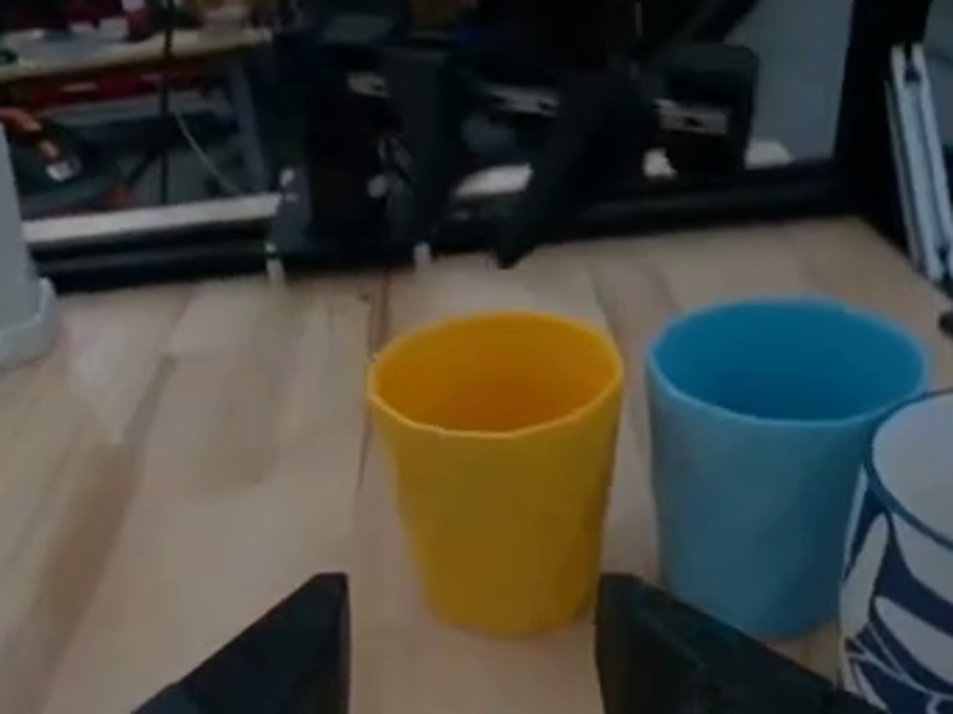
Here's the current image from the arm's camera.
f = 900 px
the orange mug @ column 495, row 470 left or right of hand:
right
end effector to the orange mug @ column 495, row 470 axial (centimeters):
17
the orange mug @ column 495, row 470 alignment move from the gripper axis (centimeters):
right by 2 and down by 4
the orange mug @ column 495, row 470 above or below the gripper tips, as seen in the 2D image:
above
